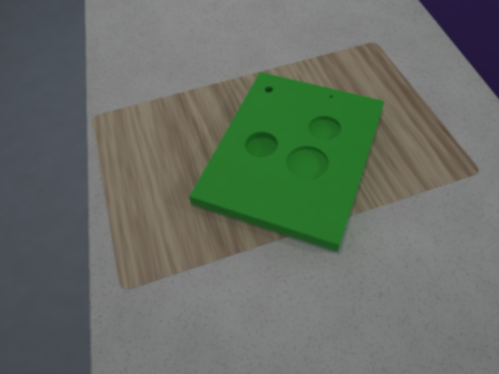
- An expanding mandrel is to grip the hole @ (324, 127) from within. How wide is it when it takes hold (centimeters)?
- 4.0cm.
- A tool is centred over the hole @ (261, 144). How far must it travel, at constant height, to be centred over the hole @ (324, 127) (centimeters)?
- 8.1cm.
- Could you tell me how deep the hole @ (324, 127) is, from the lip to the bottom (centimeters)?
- 0.7cm.
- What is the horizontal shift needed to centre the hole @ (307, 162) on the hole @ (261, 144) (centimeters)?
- 6.0cm.
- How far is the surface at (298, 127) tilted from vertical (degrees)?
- 90°.
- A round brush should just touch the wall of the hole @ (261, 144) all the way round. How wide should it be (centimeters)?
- 4.0cm.
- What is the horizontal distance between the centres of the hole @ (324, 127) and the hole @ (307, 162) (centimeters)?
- 5.8cm.
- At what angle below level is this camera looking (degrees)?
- 56°.
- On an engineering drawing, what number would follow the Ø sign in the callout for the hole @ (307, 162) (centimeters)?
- 4.9cm.
